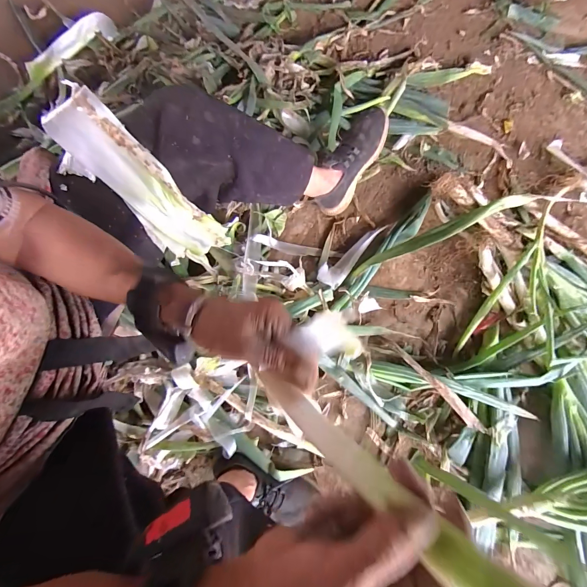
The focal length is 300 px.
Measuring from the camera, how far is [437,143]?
815 millimetres

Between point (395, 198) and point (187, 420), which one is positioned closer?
point (187, 420)

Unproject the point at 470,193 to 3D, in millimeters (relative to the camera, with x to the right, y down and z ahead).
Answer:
(408, -230, 704)

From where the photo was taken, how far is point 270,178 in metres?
0.539

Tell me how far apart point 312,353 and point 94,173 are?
1.108 ft

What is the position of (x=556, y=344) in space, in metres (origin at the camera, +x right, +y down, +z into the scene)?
(0.572, 0.111, 0.658)

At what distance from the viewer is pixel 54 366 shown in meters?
0.321

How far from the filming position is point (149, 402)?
0.643m

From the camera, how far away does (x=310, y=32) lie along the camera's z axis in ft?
2.884

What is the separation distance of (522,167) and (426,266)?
39.0 cm

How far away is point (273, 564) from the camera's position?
17.2 centimetres

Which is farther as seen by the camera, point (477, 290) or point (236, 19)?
point (236, 19)

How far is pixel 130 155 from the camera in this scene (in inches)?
14.53

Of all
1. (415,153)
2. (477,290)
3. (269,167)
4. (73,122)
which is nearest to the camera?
(73,122)

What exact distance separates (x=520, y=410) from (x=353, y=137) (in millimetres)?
682

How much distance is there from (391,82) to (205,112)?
65.2 centimetres

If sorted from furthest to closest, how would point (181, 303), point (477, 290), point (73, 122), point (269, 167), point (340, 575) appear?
point (477, 290), point (269, 167), point (73, 122), point (181, 303), point (340, 575)

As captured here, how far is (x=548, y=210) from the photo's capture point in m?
0.748

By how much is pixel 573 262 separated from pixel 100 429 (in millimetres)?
985

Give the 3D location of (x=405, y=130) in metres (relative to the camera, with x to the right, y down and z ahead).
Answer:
(0.298, -0.434, 0.815)

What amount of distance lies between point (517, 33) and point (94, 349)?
51.97 inches

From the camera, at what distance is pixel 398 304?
722 mm

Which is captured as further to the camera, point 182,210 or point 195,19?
point 195,19
